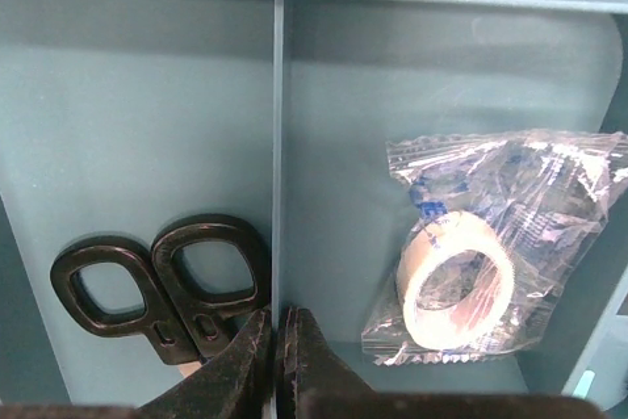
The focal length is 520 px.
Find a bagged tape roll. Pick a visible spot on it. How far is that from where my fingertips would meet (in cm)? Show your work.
Where the fingertips would meet: at (278, 318), depth ~ 14.9 cm
Bagged tape roll: at (451, 327), depth ~ 14.1 cm
Ahead = object depth - fingertip depth = 14.1 - 14.9 = -0.8 cm
Right of the fingertips ~ 4.8 cm
Down from the fingertips ~ 0.2 cm
Distance = sqrt(ahead**2 + right**2 + down**2) = sqrt((-0.8)**2 + 4.8**2 + 0.2**2) = 4.9 cm
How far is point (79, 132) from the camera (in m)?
0.12
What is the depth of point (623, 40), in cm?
10.2
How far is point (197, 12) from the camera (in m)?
0.10
